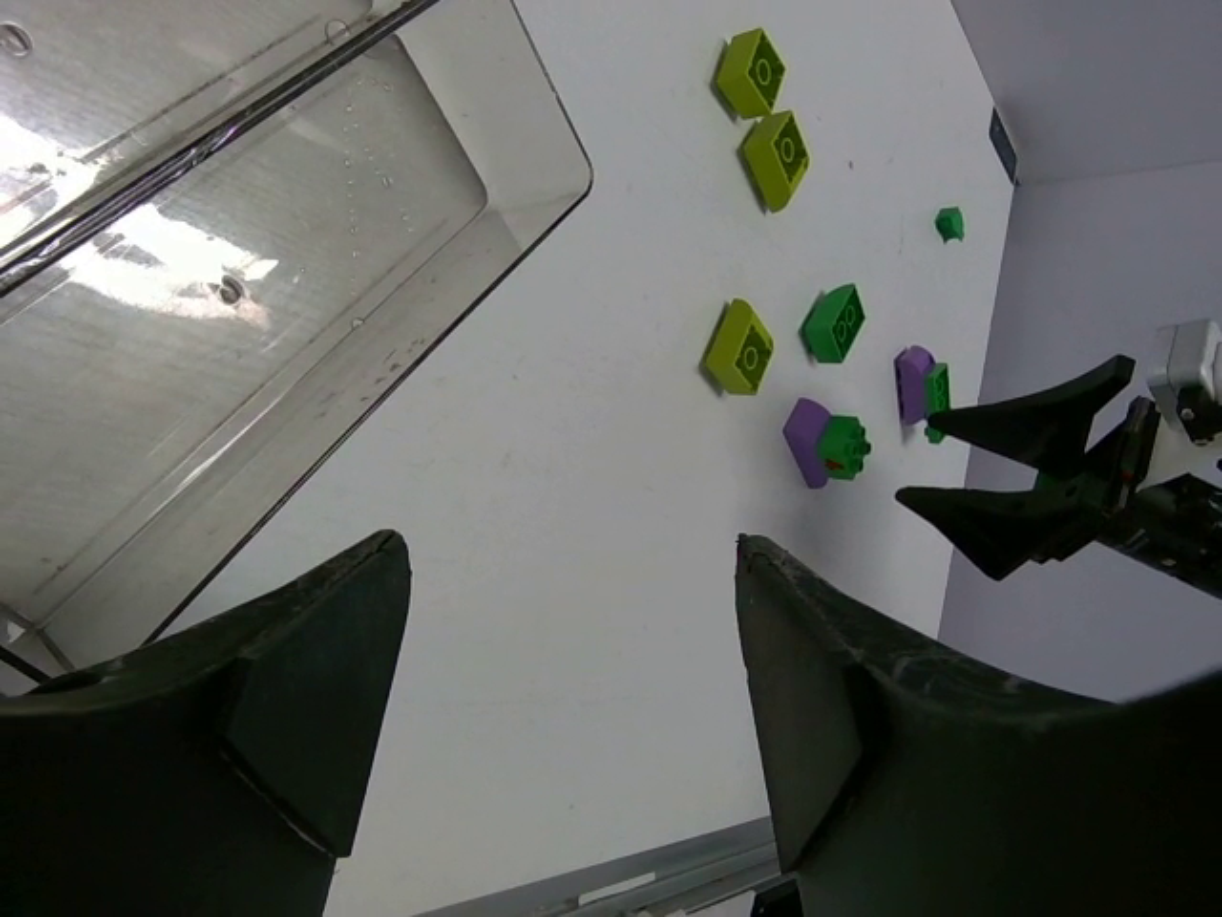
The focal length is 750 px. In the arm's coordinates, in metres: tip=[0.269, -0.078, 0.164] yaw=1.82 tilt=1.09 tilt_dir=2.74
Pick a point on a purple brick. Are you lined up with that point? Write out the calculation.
Purple brick: at (808, 419)
Going straight down, the gripper lands at: (247, 487)
Error right in the picture ≈ 0.375 m
Error up in the picture ≈ 0.013 m
Picture right, in the arm's axes = (cos(yaw), sin(yaw)) = (cos(1.82), sin(1.82)) = (-0.247, 0.969)
Picture up, in the arm's axes = (-sin(yaw), cos(yaw)) = (-0.969, -0.247)
Move = error right × picture right + error up × picture up = 0.375 × (-0.247, 0.969) + 0.013 × (-0.969, -0.247) = (-0.105, 0.360) m
Target = tip + move = (0.269, -0.078) + (-0.105, 0.360) = (0.164, 0.282) m
Distance to move = √((-0.105)² + 0.360²) = 0.375 m
Lined up (within 0.02 m)? 0.375 ≥ 0.02, so no
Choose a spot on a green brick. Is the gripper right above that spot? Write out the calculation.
Green brick: at (833, 323)
Going straight down, the gripper lands at: (247, 487)
Error right in the picture ≈ 0.385 m
Error up in the picture ≈ 0.077 m
Picture right, in the arm's axes = (cos(yaw), sin(yaw)) = (cos(1.82), sin(1.82)) = (-0.247, 0.969)
Picture up, in the arm's axes = (-sin(yaw), cos(yaw)) = (-0.969, -0.247)
Move = error right × picture right + error up × picture up = 0.385 × (-0.247, 0.969) + 0.077 × (-0.969, -0.247) = (-0.170, 0.354) m
Target = tip + move = (0.269, -0.078) + (-0.170, 0.354) = (0.099, 0.276) m
Distance to move = √((-0.170)² + 0.354²) = 0.393 m
Lined up (within 0.02 m)? 0.393 ≥ 0.02, so no
